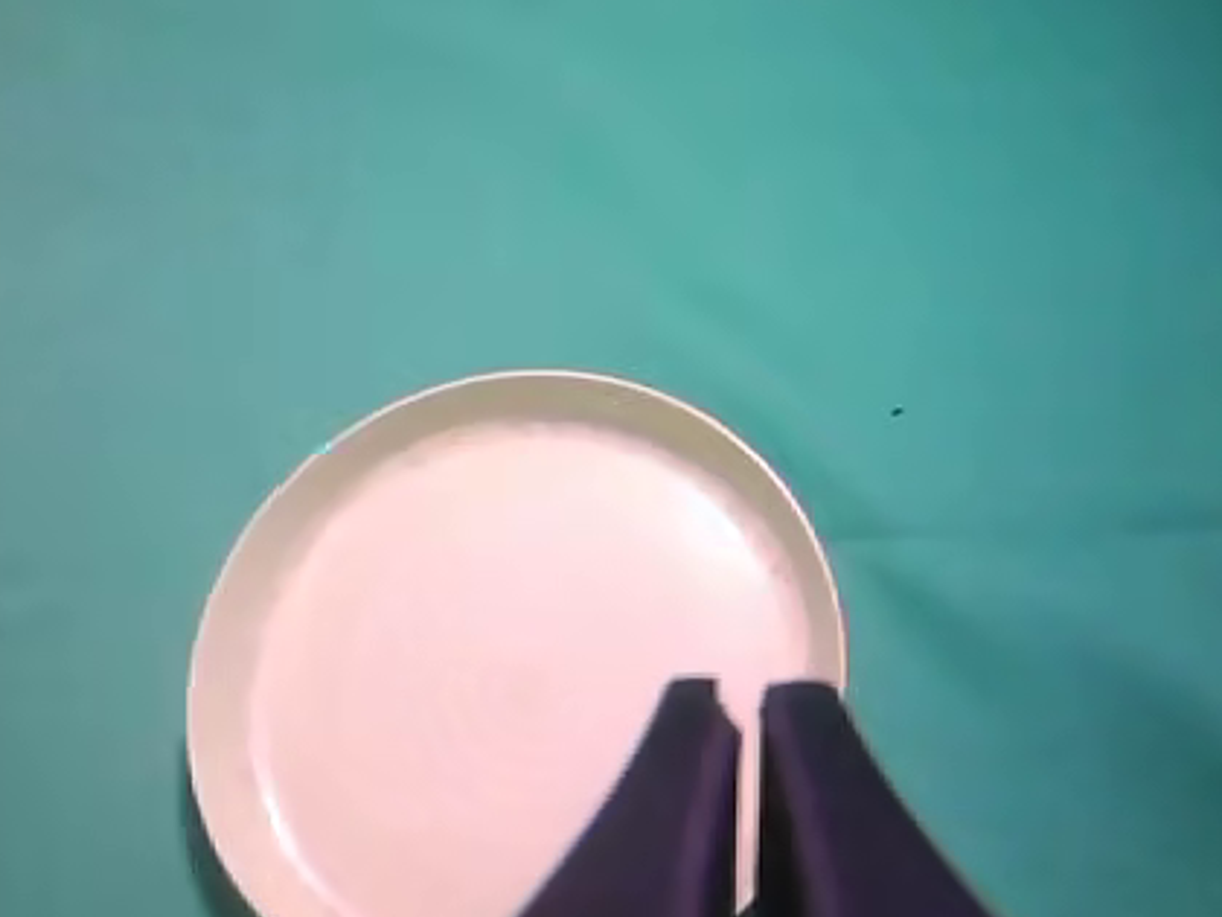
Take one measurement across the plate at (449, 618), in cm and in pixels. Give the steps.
Physical span ≈ 19.1 cm
Edge pixels: (193, 771), (828, 570)
Apparent span = sqrt((828 - 193)^2 + (771 - 570)^2) = 666 px
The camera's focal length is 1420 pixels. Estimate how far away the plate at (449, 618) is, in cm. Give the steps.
Depth = focal length * physical span / apparent span = 1420 * 19.1 / 666 = 40.7 cm
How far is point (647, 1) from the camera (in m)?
0.54
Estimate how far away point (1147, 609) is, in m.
0.44
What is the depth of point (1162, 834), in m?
0.41
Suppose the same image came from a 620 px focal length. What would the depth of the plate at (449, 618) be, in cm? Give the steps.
Depth = focal length * physical span / apparent span = 620 * 19.1 / 666 = 17.8 cm
